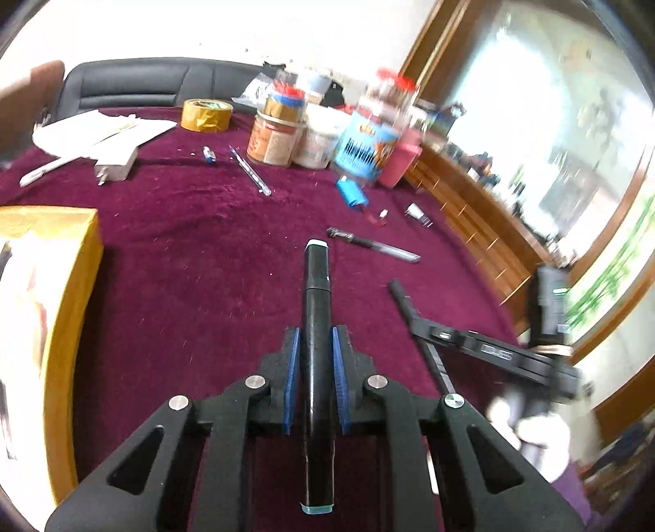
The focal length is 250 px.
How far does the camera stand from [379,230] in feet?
1.22

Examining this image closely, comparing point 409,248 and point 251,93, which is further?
point 251,93

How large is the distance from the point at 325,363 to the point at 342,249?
0.21 metres

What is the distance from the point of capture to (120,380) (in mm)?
117

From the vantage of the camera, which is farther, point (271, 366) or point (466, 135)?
point (466, 135)

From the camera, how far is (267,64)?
44.04 inches

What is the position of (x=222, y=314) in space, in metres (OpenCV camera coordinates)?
(-0.072, 0.036, 0.186)

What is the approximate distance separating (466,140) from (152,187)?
1.43 m

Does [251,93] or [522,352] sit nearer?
[522,352]

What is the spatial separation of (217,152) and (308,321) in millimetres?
366

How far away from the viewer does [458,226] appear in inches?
37.39

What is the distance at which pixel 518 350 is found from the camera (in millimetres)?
133

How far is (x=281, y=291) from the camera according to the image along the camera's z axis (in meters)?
0.23

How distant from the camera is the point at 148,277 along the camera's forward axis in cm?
17.8

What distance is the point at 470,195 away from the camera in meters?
0.89

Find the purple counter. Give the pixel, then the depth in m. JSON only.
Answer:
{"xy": [184, 266], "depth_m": 0.200}

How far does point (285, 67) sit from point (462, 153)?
3.813ft

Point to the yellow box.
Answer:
(73, 286)

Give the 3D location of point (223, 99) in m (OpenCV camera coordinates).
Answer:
(-0.480, -0.895, 1.048)
